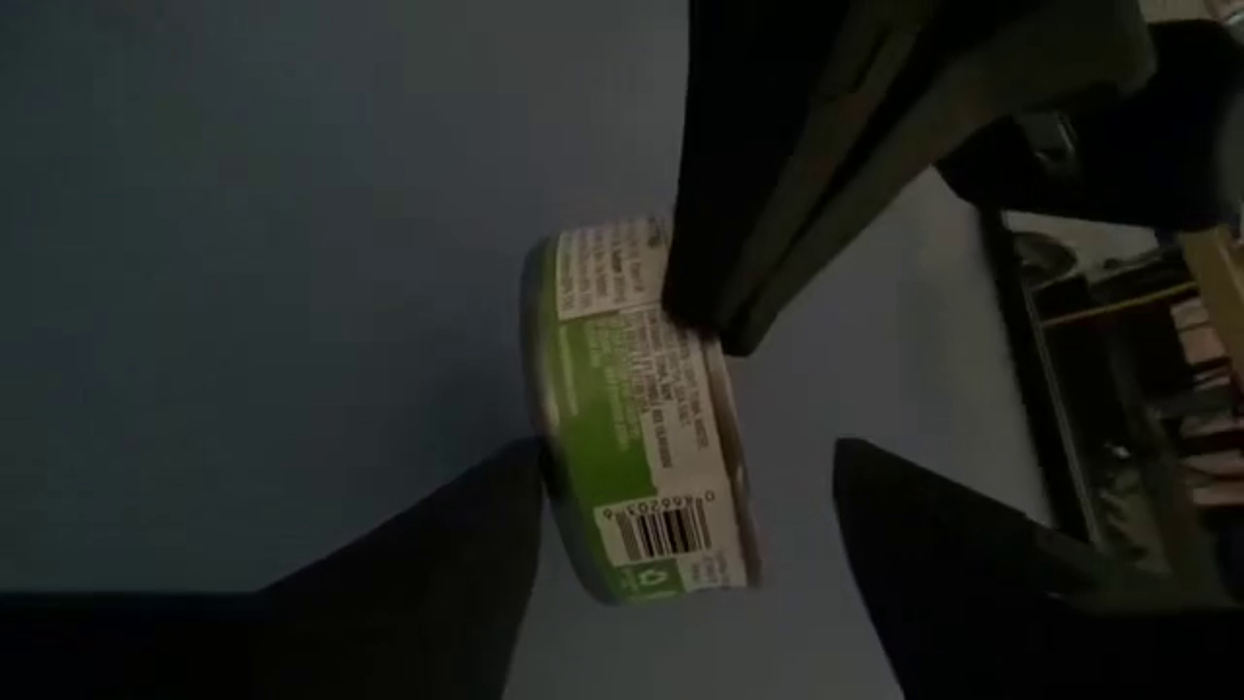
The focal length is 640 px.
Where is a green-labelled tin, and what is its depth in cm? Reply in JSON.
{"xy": [632, 405], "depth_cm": 10.0}
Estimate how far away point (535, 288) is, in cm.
10.6
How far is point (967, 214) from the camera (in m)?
0.54
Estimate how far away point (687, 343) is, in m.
0.10
